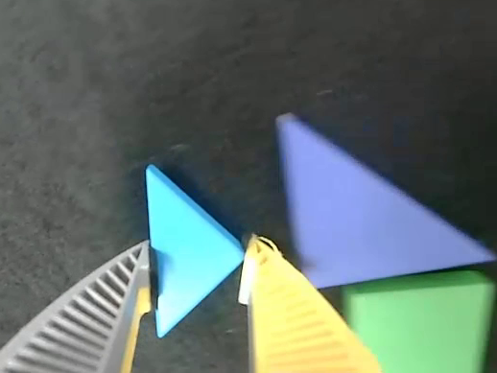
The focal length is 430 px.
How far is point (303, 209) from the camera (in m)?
0.12
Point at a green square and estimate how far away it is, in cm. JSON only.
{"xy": [419, 331], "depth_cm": 12.4}
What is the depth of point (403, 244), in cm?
11.7
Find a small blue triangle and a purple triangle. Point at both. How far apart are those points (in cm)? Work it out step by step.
Small blue triangle: pixel (185, 241), depth ≈ 11.8 cm
Purple triangle: pixel (347, 216), depth ≈ 11.6 cm
Gap across the image ≈ 4.4 cm
Depth gap = 11.8 - 11.6 = 0.2 cm
Straight-line distance = √(gap across the image² + depth gap²) = √(4.4² + 0.2²) = 4.4 cm
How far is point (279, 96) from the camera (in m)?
0.11
